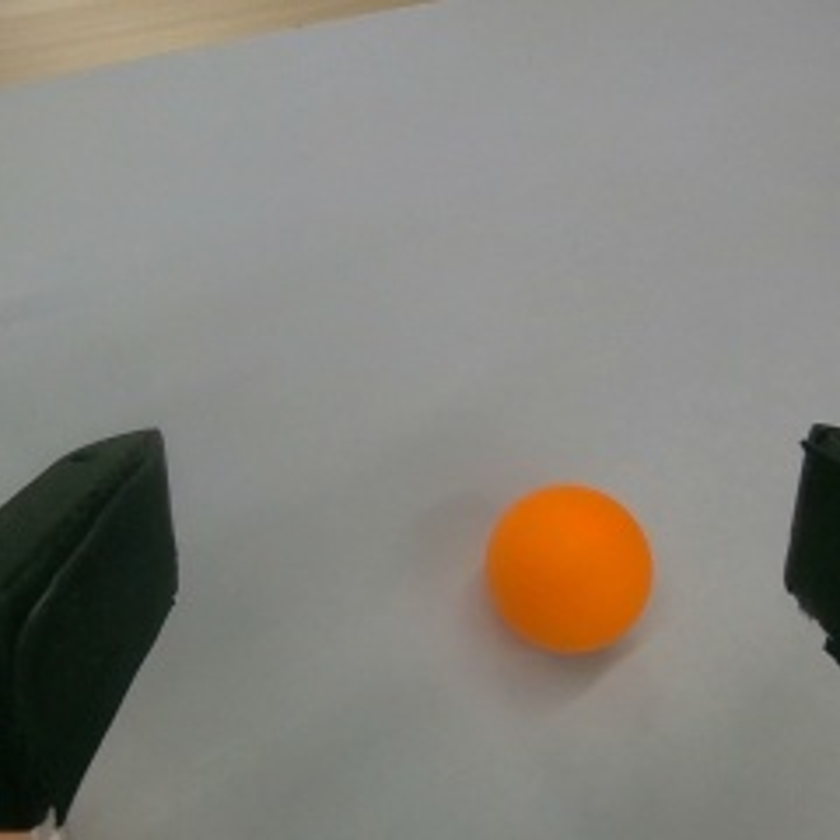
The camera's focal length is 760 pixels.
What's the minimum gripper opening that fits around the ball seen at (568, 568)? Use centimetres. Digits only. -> 3.9
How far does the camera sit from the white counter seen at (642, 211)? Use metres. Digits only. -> 0.298
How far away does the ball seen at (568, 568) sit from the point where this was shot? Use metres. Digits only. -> 0.172
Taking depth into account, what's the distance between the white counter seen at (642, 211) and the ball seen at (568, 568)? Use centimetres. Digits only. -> 18.0
